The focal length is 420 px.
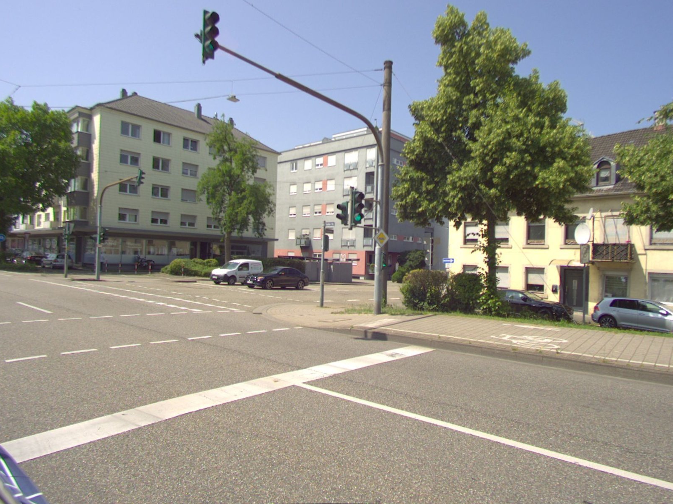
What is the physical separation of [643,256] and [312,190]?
1970 inches

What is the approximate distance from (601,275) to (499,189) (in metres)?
12.1

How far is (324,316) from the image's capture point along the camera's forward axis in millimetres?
13108

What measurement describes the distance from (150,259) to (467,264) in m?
32.4

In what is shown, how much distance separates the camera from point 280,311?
15282 mm

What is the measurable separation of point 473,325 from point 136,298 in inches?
510

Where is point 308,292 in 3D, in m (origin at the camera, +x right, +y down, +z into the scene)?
(-1.90, 2.64, 27.92)

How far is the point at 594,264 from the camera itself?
22633 mm

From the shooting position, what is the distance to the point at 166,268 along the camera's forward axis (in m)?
37.9

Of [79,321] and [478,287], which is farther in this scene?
[478,287]

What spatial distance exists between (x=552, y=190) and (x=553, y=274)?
40.9ft

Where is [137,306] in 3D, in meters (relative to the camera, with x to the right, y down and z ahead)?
(-6.47, 1.73, 13.62)

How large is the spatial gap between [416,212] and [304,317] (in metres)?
6.18

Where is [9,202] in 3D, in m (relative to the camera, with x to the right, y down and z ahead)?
(-25.15, -3.70, 32.06)

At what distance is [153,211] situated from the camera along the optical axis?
44.2m

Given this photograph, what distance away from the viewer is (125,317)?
11.0 meters

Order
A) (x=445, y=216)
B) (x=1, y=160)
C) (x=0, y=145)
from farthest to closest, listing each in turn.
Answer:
(x=1, y=160) > (x=0, y=145) > (x=445, y=216)

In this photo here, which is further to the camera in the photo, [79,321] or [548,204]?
[548,204]

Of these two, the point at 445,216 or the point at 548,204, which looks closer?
the point at 445,216

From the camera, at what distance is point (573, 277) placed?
23.6 m

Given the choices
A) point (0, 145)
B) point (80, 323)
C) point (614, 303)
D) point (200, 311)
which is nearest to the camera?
point (80, 323)

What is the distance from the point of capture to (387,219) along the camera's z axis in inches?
637

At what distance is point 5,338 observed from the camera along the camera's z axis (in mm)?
7644
